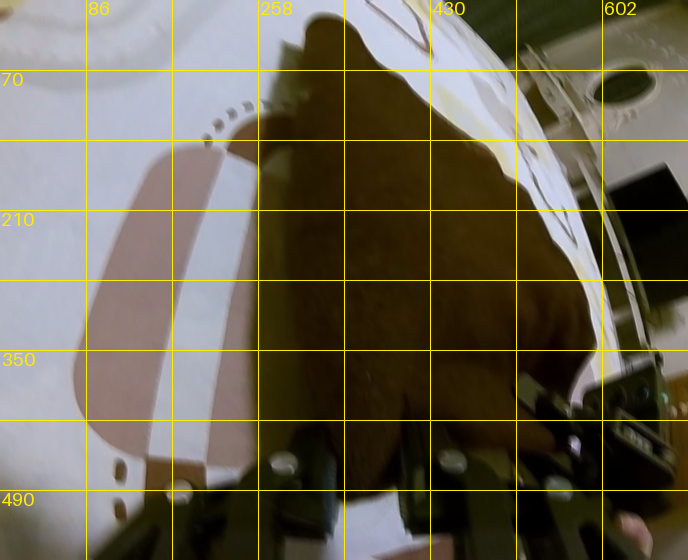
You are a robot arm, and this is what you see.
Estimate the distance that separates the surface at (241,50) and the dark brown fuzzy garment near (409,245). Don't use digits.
six inches

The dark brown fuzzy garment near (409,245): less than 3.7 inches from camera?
no

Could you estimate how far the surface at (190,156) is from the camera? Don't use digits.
five inches

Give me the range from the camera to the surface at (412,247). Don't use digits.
five inches

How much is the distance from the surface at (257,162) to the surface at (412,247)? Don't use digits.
three inches

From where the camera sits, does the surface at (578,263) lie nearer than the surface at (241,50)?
no

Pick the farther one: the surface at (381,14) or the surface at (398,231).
the surface at (381,14)

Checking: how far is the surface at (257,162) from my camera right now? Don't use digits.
five inches

